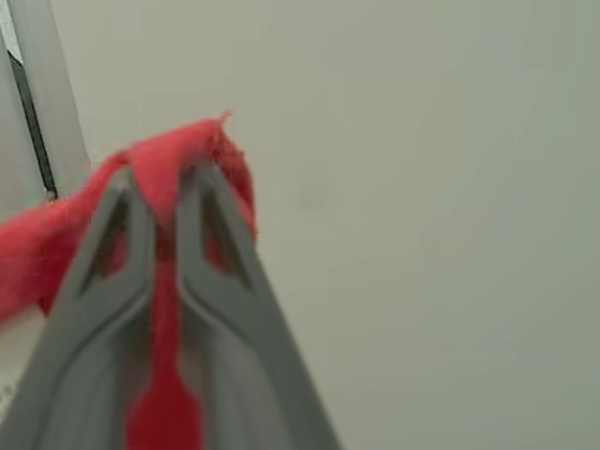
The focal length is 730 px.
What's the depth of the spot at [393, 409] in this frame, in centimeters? Its depth is about 53.6 cm.
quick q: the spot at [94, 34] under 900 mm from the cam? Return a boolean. True
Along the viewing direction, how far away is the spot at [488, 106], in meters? Approximately 0.488 m.
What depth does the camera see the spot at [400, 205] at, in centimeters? 50.4 cm or so.
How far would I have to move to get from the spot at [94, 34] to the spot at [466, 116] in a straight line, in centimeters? Approximately 25.1 cm.
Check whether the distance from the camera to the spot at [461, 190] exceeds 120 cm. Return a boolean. False
